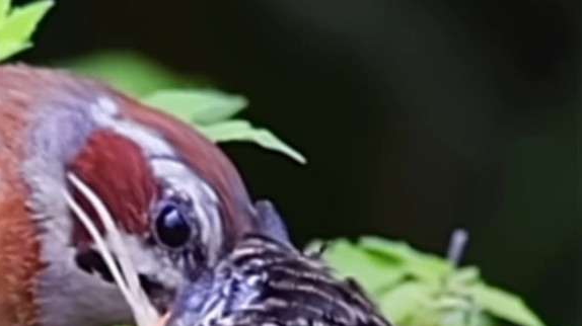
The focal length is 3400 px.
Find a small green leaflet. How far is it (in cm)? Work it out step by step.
Location: (218, 117)
Opposite edges: (153, 93), (303, 156)
Size in the image = sqrt((303 - 153)^2 + (156 - 93)^2) = 163 px
Actual size ≈ 2.4 cm
Depth = focal length * actual size / size in the image = 3400 * 2.4 / 163 = 50.1 cm
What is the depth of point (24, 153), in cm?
50.4
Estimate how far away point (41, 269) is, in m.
0.499
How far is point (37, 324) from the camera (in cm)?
49.4
